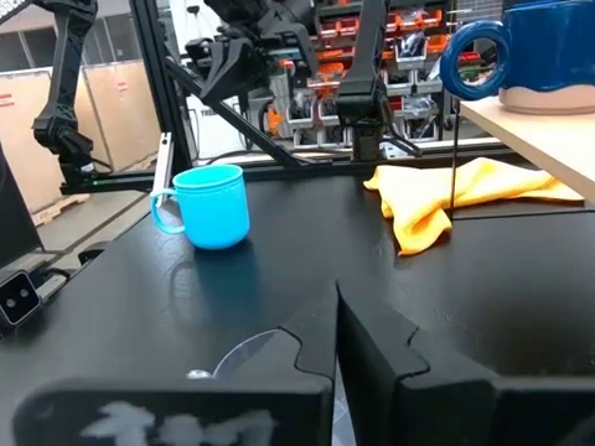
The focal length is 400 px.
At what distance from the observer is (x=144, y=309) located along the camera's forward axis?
0.412 meters

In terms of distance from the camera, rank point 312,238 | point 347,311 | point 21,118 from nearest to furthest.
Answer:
point 347,311 < point 312,238 < point 21,118

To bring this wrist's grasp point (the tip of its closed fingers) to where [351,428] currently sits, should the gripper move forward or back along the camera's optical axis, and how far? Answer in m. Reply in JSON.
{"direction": "forward", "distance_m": 0.150}

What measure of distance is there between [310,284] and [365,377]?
1.144 feet

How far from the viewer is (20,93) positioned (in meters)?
2.795

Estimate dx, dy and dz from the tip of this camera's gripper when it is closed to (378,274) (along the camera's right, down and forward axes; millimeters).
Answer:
(75, 35, 313)

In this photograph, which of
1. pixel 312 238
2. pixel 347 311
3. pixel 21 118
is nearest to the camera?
pixel 347 311

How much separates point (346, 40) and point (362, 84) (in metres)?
1.763

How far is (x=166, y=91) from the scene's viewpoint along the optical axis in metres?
0.738

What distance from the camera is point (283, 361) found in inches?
2.43

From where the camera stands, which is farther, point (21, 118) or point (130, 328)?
point (21, 118)

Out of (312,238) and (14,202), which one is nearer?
(312,238)

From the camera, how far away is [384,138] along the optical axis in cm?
75.6

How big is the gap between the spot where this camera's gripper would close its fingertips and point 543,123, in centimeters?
30.1

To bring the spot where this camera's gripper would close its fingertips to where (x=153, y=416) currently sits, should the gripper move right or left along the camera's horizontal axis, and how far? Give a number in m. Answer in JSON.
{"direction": "left", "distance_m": 0.022}

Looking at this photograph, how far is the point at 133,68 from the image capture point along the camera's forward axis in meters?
3.732

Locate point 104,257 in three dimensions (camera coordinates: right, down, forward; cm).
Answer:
(-26.1, 4.6, 53.8)

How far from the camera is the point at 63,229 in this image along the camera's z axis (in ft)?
9.615

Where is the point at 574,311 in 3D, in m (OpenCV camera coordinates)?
(0.232, 0.074, 0.334)

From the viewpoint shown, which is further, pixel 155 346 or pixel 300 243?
pixel 300 243

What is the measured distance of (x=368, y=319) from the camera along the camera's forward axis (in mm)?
77

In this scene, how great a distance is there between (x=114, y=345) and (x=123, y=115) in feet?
12.130

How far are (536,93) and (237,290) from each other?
0.336m

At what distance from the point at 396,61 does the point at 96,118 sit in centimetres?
249.1

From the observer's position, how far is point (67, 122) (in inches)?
31.05

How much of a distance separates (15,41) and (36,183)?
4.065ft

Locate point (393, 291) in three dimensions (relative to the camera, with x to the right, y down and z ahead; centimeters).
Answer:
(9.3, 6.7, 39.1)
